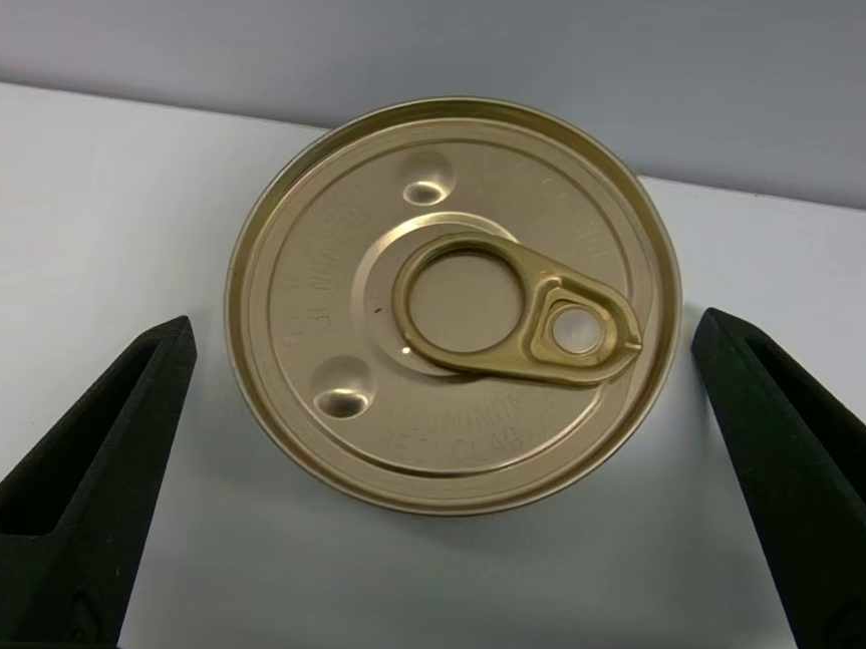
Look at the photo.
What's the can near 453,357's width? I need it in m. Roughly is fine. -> My estimate is 0.08 m.
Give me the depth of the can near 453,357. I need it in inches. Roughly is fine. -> I'd say 4 in.
